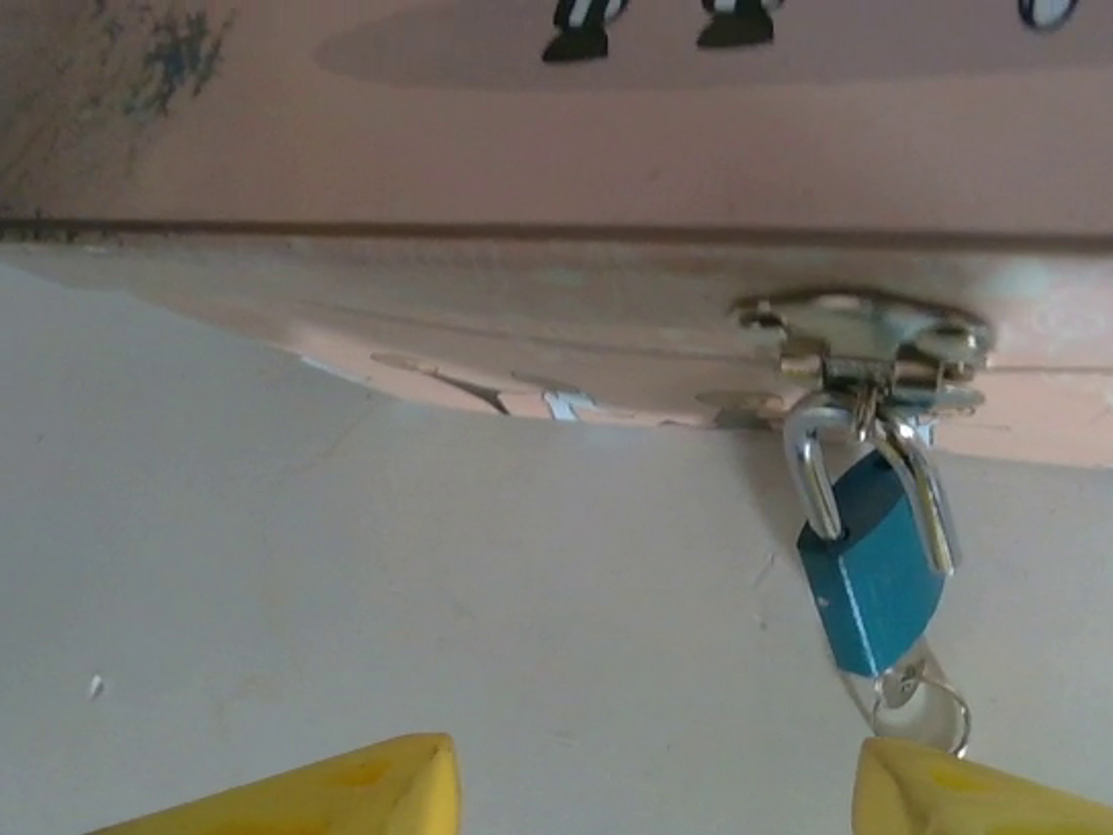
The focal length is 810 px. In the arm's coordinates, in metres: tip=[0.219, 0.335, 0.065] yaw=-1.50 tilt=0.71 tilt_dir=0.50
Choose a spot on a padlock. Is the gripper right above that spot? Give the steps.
Padlock: pixel (872, 584)
Spot straight below the gripper: (755, 728)
Offset right in the image ≈ 0.023 m
Offset up in the image ≈ 0.023 m
Image right, in the arm's axes = (cos(yaw), sin(yaw)) = (cos(-1.50), sin(-1.50)) = (0.071, -0.997)
Image up, in the arm's axes = (-sin(yaw), cos(yaw)) = (0.997, 0.071)
Move = offset right × image right + offset up × image up = 0.023 × (0.071, -0.997) + 0.023 × (0.997, 0.071) = (0.025, -0.021) m
Target = tip + move = (0.219, 0.335) + (0.025, -0.021) = (0.244, 0.314) m
Distance to move = √(0.025² + (-0.021)²) = 0.033 m
Lined up (within 0.02 m)? 0.033 ≥ 0.02, so no
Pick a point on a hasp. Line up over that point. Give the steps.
Hasp: pixel (866, 338)
Spot straight below the gripper: (755, 728)
Offset right in the image ≈ 0.027 m
Offset up in the image ≈ 0.044 m
Image right, in the arm's axes = (cos(yaw), sin(yaw)) = (cos(-1.50), sin(-1.50)) = (0.071, -0.997)
Image up, in the arm's axes = (-sin(yaw), cos(yaw)) = (0.997, 0.071)
Move = offset right × image right + offset up × image up = 0.027 × (0.071, -0.997) + 0.044 × (0.997, 0.071) = (0.046, -0.024) m
Target = tip + move = (0.219, 0.335) + (0.046, -0.024) = (0.265, 0.311) m
Distance to move = √(0.046² + (-0.024)²) = 0.052 m
Lined up already (within 0.02 m)? 0.052 ≥ 0.02, so no
